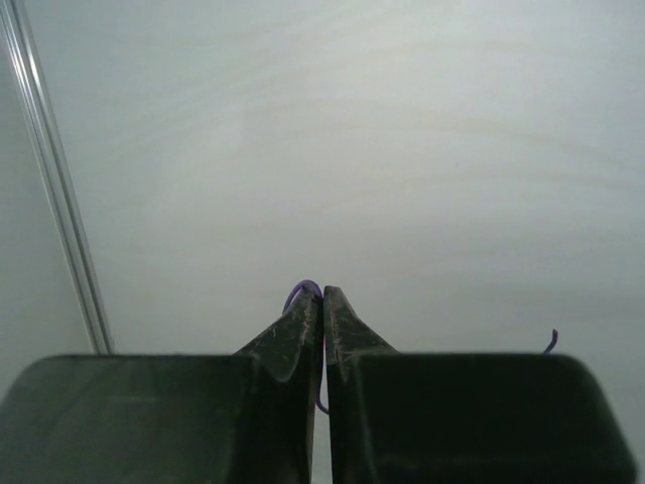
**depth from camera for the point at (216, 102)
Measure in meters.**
I'd estimate 0.561 meters.

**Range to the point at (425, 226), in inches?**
I'd say 19.9 inches.

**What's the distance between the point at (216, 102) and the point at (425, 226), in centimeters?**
Around 34.0 centimeters.

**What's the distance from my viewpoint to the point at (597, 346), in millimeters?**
I'd estimate 478 millimeters.

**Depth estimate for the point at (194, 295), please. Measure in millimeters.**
About 704 millimeters.

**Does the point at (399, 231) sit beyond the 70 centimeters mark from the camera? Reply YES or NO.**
NO

